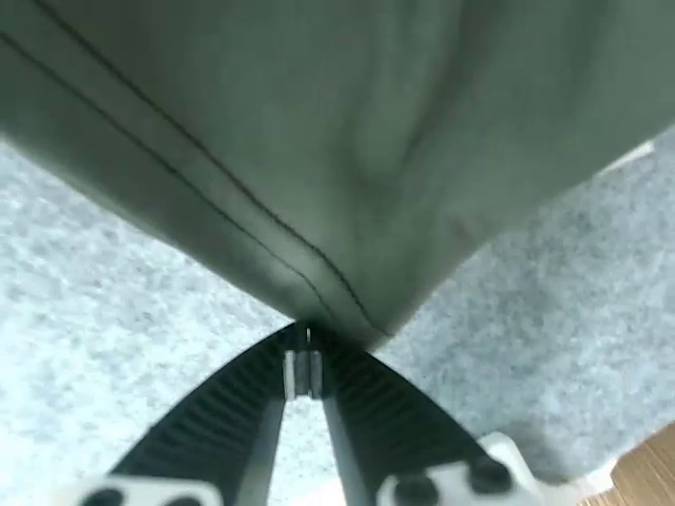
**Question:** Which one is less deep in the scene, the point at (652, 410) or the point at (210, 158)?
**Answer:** the point at (210, 158)

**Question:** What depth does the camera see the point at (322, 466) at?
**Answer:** about 18.8 centimeters

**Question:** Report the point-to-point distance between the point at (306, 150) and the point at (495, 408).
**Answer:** about 12.4 centimeters

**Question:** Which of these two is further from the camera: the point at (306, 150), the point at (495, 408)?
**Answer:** the point at (495, 408)

